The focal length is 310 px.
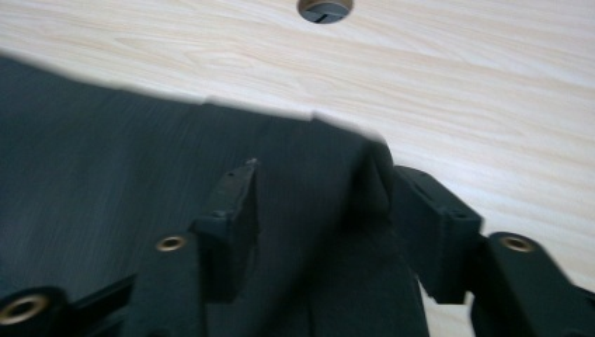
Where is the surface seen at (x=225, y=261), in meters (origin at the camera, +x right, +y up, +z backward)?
(-0.017, -0.022, -0.072)

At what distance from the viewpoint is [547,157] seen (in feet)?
0.641

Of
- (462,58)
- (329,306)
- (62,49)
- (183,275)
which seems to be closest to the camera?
(183,275)

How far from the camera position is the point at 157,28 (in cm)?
27.9

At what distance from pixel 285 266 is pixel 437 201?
0.115 meters

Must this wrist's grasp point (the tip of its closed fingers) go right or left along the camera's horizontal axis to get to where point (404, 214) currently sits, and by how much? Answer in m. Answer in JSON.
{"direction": "right", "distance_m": 0.023}

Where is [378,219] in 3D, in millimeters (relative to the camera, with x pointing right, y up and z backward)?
(50, -32, -187)

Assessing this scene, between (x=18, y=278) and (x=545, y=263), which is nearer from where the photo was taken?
(x=545, y=263)

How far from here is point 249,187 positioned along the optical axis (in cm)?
9.1

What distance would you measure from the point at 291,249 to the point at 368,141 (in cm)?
8.7

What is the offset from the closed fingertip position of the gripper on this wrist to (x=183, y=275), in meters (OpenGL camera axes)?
(-0.030, -0.014, 0.055)

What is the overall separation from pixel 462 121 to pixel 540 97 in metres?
0.060

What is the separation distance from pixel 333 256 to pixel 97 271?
143 millimetres

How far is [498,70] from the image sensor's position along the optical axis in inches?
8.93

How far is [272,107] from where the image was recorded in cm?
23.0

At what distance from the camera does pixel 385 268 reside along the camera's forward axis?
0.173 m

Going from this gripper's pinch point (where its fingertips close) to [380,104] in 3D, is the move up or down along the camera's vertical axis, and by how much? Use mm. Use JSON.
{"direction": "up", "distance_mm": 53}

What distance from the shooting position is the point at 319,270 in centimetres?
17.6

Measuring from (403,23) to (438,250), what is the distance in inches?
9.35

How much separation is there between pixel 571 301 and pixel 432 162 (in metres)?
0.158

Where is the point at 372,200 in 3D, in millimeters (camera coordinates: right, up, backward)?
(47, -20, -192)

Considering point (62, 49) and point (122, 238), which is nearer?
point (122, 238)

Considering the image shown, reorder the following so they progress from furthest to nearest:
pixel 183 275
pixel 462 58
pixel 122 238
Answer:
1. pixel 462 58
2. pixel 122 238
3. pixel 183 275

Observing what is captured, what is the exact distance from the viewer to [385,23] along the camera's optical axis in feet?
0.844

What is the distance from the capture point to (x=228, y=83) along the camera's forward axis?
0.244 meters

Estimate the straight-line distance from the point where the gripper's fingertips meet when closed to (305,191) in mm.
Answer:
81

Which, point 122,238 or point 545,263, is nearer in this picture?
point 545,263
